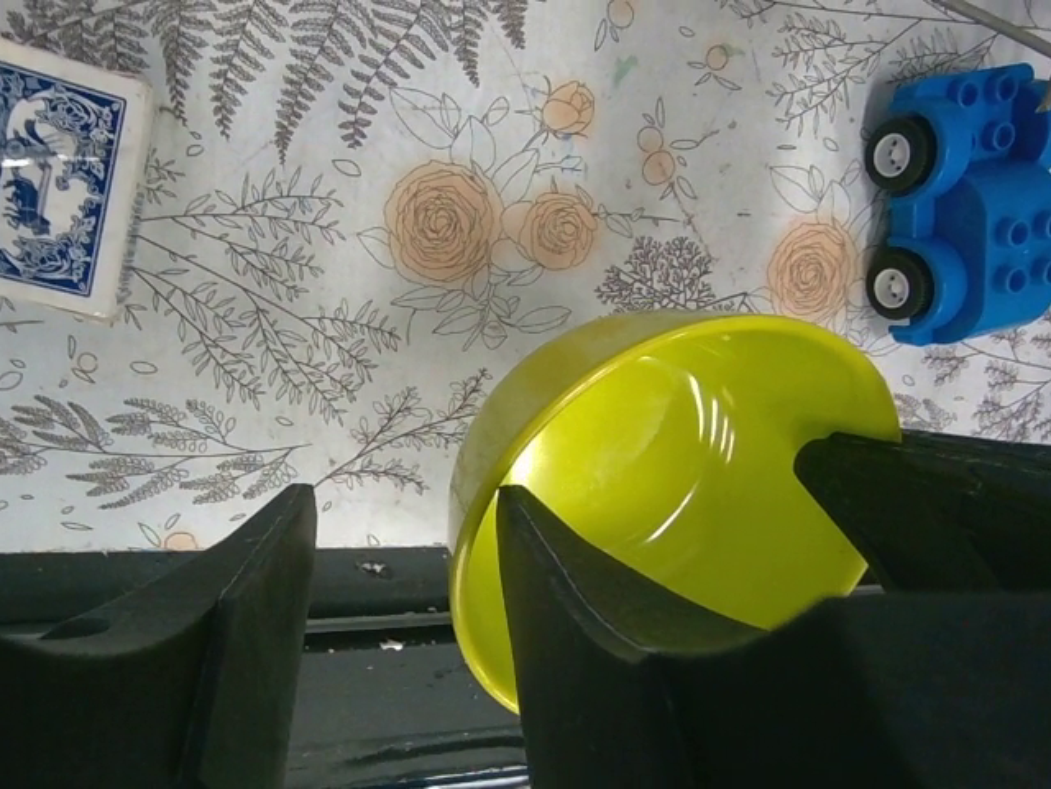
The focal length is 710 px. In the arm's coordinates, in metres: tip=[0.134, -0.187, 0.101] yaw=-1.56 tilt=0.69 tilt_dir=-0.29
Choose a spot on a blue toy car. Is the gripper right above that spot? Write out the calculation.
Blue toy car: at (966, 148)
Going straight down, the gripper lands at: (347, 399)
Error right in the image ≈ 0.206 m
Error up in the image ≈ 0.084 m
Image right, in the arm's axes = (cos(yaw), sin(yaw)) = (cos(-1.56), sin(-1.56)) = (0.011, -1.000)
Image up, in the arm's axes = (-sin(yaw), cos(yaw)) = (1.000, 0.011)
Move = error right · image right + error up · image up = 0.206 · (0.011, -1.000) + 0.084 · (1.000, 0.011) = (0.086, -0.205) m
Target = tip + move = (0.134, -0.187) + (0.086, -0.205) = (0.220, -0.392) m
Length of the move = √(0.086² + (-0.205)²) = 0.222 m
Lined up (within 0.02 m)? 0.222 ≥ 0.02, so no
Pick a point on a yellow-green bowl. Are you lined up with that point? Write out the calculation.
Yellow-green bowl: at (646, 423)
Going straight down, the gripper lands at: (347, 399)
Error right in the image ≈ 0.073 m
Error up in the image ≈ 0.004 m
Image right, in the arm's axes = (cos(yaw), sin(yaw)) = (cos(-1.56), sin(-1.56)) = (0.011, -1.000)
Image up, in the arm's axes = (-sin(yaw), cos(yaw)) = (1.000, 0.011)
Move = error right · image right + error up · image up = 0.073 · (0.011, -1.000) + 0.004 · (1.000, 0.011) = (0.005, -0.073) m
Target = tip + move = (0.134, -0.187) + (0.005, -0.073) = (0.139, -0.260) m
Length of the move = √(0.005² + (-0.073)²) = 0.073 m
Lined up (within 0.02 m)? 0.073 ≥ 0.02, so no
